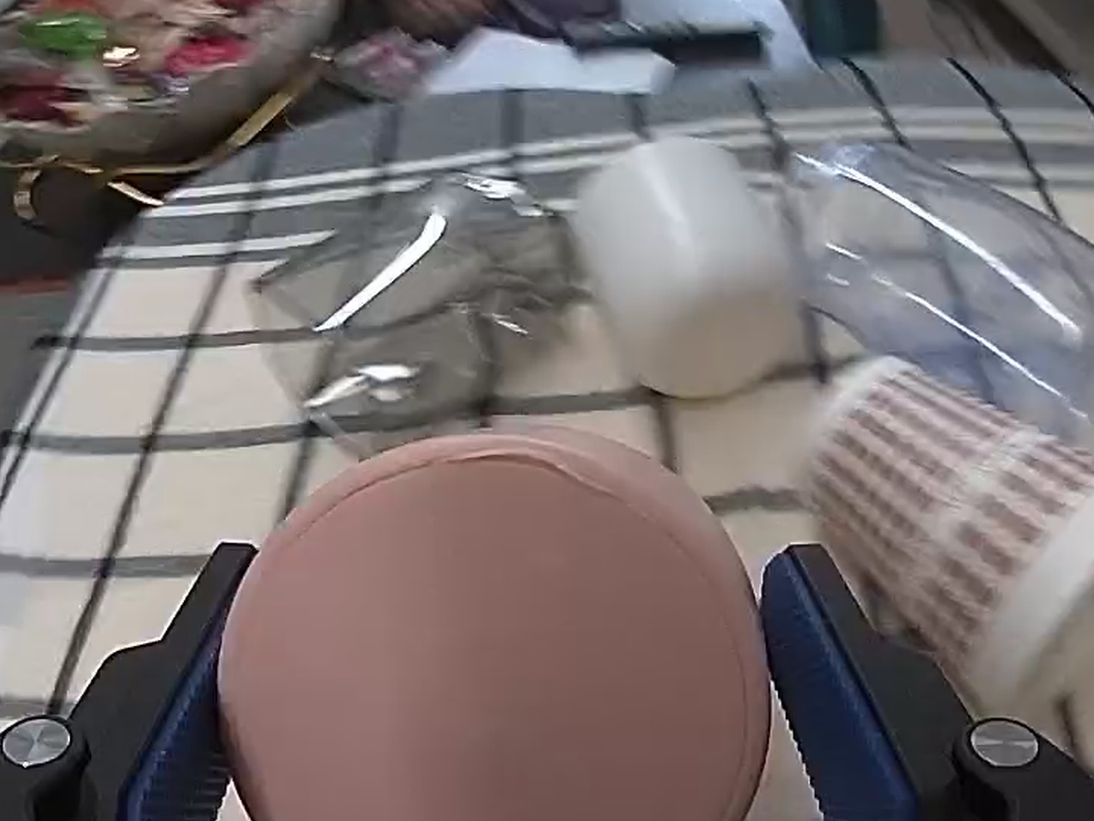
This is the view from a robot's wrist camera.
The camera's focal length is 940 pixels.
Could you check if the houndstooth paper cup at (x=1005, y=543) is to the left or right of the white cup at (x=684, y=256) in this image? right
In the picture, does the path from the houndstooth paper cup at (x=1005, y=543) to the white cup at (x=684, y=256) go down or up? up
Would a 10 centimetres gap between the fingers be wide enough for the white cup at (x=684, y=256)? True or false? True
